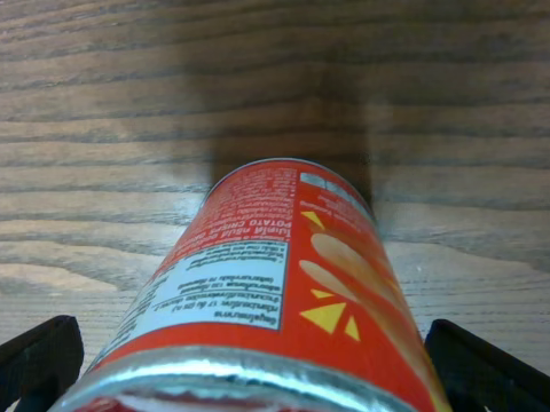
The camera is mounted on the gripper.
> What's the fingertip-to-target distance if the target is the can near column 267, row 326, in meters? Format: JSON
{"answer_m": 0.039}
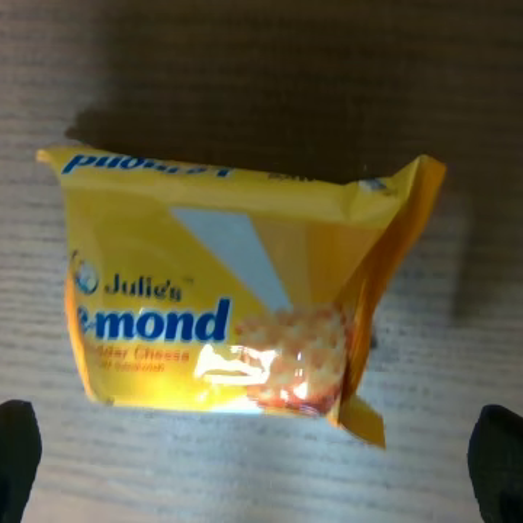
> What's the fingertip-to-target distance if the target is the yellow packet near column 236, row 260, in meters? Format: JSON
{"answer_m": 0.036}
